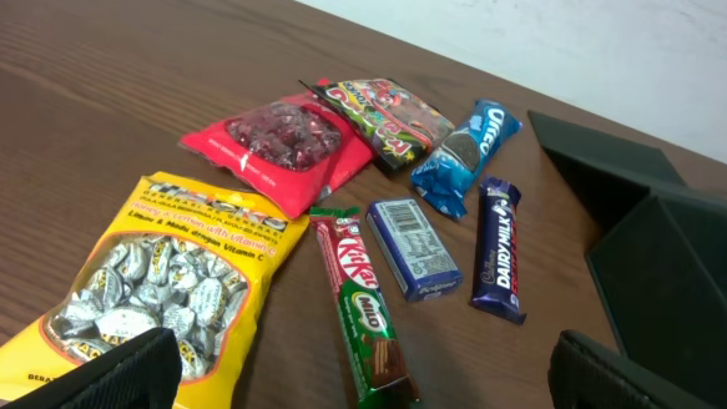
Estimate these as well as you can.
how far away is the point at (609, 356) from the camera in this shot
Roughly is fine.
That's 78 mm.
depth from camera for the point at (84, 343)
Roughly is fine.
The depth is 181 mm.
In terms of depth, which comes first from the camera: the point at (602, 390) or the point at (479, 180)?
I'd say the point at (602, 390).
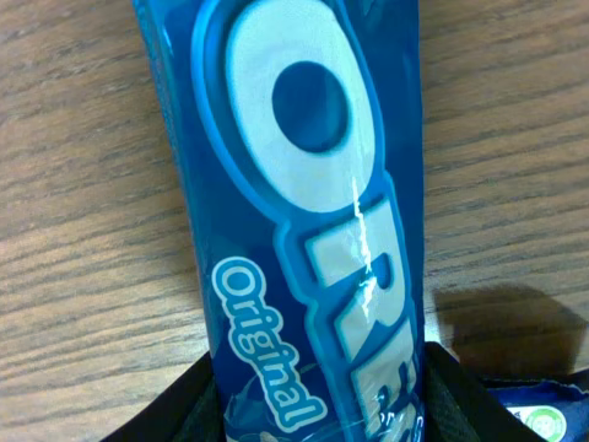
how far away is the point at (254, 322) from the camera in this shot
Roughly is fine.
That's 65 mm.
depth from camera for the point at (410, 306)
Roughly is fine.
The depth is 69 mm.
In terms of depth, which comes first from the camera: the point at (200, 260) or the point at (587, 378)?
I'd say the point at (200, 260).
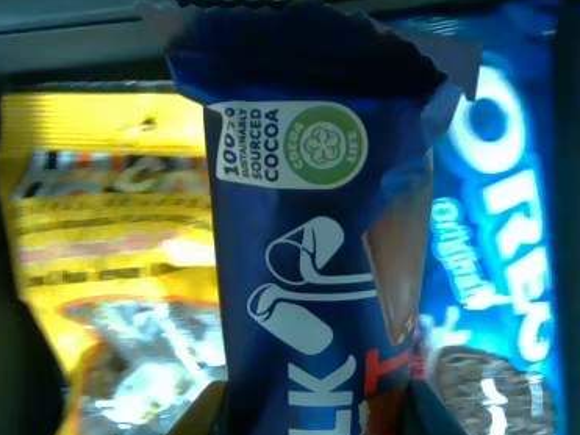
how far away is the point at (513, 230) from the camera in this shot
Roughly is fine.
That's 141 mm.
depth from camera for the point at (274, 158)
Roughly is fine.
The depth is 66 mm.
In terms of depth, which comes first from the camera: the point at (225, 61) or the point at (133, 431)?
I'd say the point at (225, 61).
